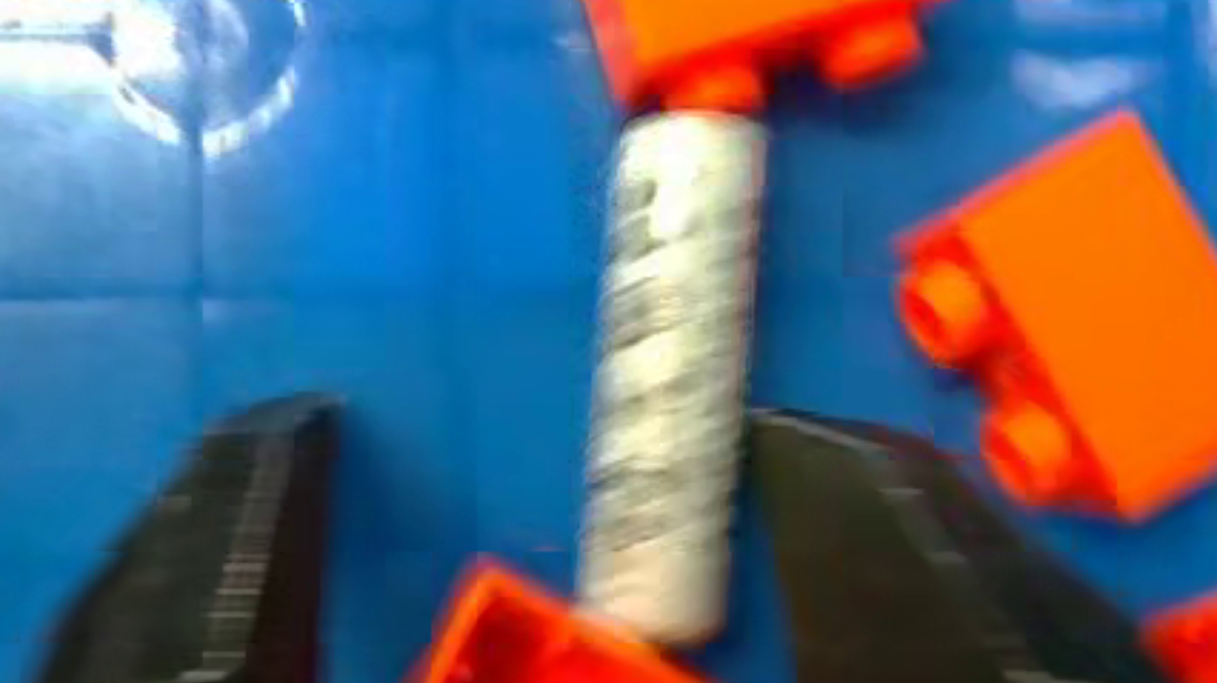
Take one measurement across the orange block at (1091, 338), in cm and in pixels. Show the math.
Physical size ≈ 3.2 cm
Edges: (999, 183), (1184, 492)
Apparent size = √((1184 - 999)² + (492 - 183)²) = 360 px
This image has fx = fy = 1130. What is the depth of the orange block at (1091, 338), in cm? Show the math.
Distance = focal length · physical size / apparent size = 1130 · 3.2 / 360 = 10.0 cm
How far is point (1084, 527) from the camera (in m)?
0.111
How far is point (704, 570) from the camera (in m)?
0.099
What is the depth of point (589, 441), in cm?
11.0
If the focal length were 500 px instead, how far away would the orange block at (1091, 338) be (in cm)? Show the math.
Distance = focal length · physical size / apparent size = 500 · 3.2 / 360 = 4.4 cm
